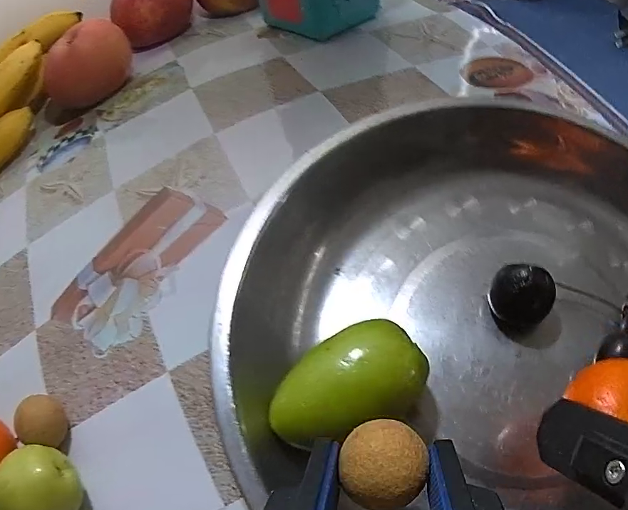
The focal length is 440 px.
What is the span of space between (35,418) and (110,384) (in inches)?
1.55

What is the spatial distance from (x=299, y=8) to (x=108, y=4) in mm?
214

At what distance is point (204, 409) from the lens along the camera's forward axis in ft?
0.542

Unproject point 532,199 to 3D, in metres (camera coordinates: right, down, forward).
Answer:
(0.107, -0.031, 0.198)

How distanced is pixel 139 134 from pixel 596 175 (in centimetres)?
26.8

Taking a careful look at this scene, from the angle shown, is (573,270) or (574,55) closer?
(573,270)

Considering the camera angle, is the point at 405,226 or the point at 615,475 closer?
the point at 615,475

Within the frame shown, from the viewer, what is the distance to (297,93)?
10.32 inches

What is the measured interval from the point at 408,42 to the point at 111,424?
299mm

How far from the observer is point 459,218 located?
0.197 meters

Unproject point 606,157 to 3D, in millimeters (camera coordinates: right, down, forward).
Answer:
(142, -56, 181)

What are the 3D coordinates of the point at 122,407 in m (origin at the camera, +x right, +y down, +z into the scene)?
(-0.086, 0.062, 0.170)

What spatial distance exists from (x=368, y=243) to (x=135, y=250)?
11.8 centimetres

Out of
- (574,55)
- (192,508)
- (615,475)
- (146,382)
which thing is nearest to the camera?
(615,475)

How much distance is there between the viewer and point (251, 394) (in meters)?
0.140

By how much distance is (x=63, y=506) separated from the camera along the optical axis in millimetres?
129

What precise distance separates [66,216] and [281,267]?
15.7cm

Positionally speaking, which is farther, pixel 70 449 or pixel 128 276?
pixel 128 276

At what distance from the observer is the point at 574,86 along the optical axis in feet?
0.827

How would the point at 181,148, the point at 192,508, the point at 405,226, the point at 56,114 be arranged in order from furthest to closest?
1. the point at 56,114
2. the point at 181,148
3. the point at 405,226
4. the point at 192,508

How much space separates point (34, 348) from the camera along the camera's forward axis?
193 mm

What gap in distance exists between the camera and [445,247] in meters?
0.190

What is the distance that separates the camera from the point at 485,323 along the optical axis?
16.8 centimetres
